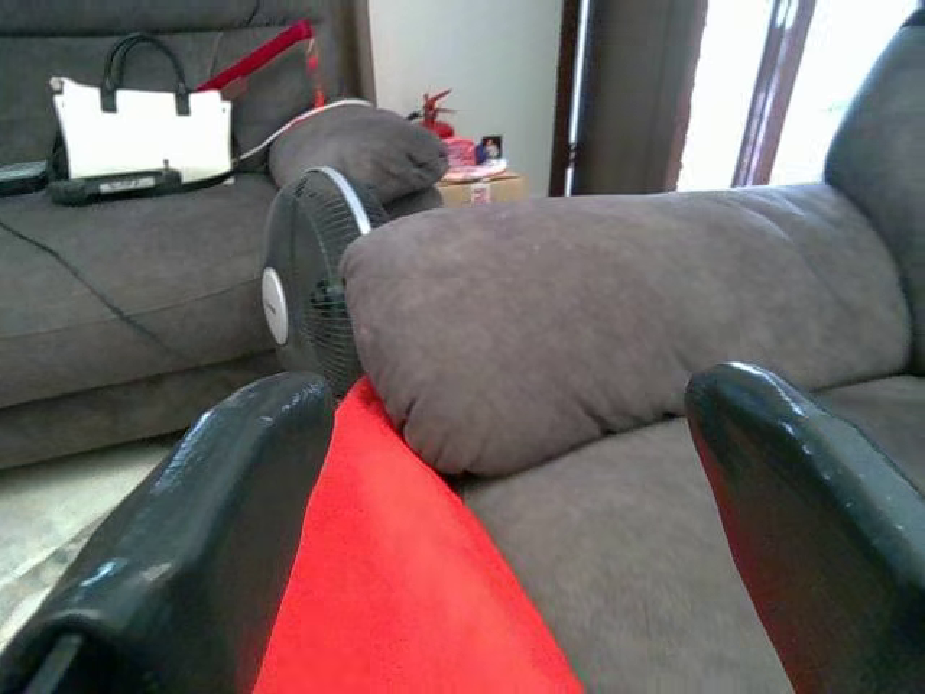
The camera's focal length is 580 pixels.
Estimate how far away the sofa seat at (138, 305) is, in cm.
98.6
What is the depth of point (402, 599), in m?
0.334
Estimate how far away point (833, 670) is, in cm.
6.9
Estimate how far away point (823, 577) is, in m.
0.069
